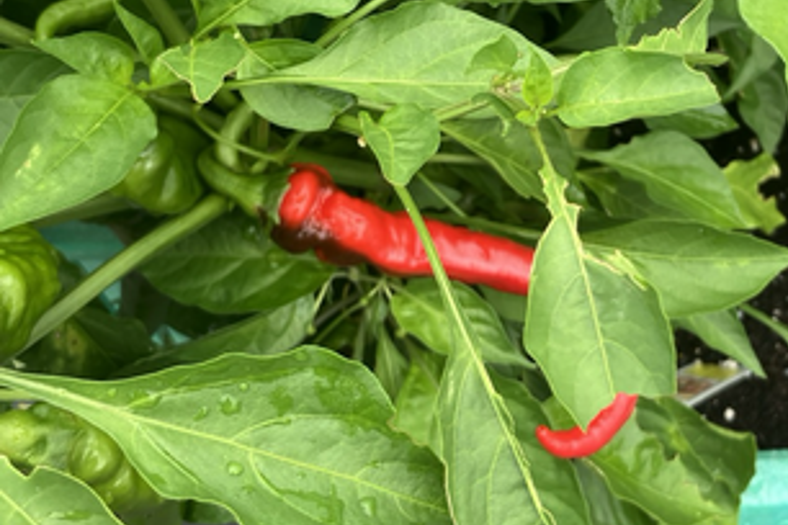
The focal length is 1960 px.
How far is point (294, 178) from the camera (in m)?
0.744
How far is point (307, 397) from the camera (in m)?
0.652
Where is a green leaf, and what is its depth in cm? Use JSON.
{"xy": [271, 446], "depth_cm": 64.6}
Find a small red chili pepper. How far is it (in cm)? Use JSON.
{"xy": [405, 253], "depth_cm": 77.3}
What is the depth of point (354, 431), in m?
0.656
